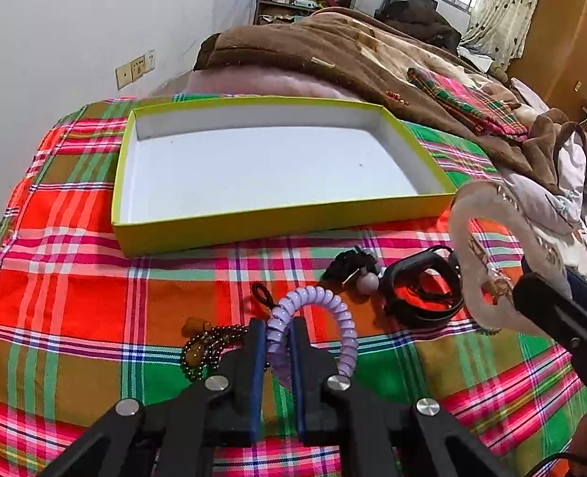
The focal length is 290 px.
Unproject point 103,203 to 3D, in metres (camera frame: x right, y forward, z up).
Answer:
(-0.147, 0.191, 0.029)

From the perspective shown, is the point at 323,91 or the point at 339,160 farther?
the point at 323,91

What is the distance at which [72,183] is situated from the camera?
196mm

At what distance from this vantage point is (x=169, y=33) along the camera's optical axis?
998mm

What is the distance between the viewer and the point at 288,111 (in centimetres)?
28.8

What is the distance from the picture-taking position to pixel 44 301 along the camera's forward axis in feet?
0.438

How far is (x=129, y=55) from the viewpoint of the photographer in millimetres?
835

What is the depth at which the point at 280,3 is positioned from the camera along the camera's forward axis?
65.88 inches

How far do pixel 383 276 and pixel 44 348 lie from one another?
22.5cm

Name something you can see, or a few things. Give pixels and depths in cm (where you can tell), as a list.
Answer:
- purple coil band (312,330)
- checked cloth (81,294): 14.5 cm

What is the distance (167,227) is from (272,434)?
13.0cm

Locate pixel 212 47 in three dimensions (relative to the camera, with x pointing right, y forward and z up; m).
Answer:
(-0.138, 0.427, 0.345)

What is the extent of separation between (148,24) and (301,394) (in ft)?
4.360

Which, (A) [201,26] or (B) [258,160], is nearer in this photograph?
(B) [258,160]

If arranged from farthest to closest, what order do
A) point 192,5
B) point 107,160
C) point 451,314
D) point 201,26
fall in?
point 201,26 > point 192,5 > point 107,160 > point 451,314

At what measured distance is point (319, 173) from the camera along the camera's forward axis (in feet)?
0.842

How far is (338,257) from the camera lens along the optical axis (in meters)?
0.193
